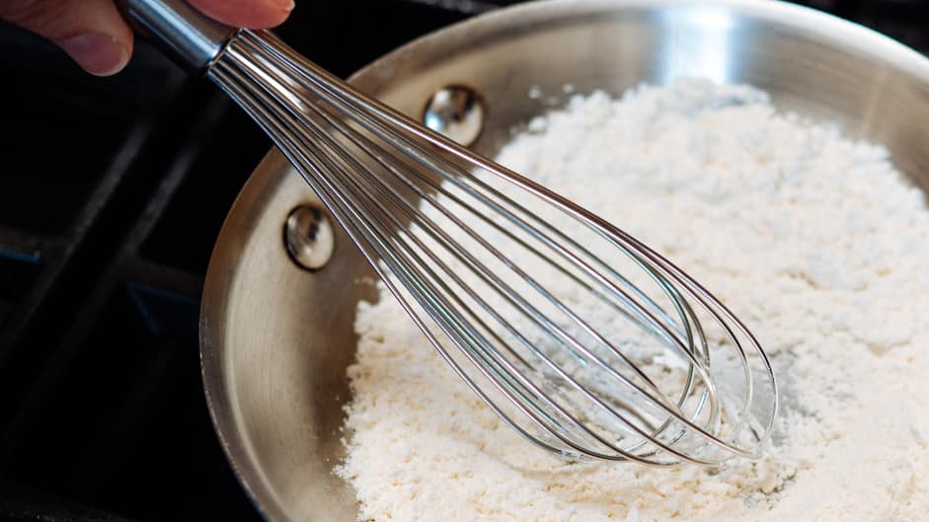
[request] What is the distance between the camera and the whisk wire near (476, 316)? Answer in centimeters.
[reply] 39.4 centimeters
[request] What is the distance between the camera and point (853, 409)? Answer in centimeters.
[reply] 39.2 centimeters
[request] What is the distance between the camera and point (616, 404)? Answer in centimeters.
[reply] 39.7 centimeters
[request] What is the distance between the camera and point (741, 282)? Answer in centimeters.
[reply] 41.6 centimeters
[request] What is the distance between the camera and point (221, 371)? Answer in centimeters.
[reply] 36.8 centimeters
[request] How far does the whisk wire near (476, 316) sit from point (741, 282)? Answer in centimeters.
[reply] 6.7 centimeters
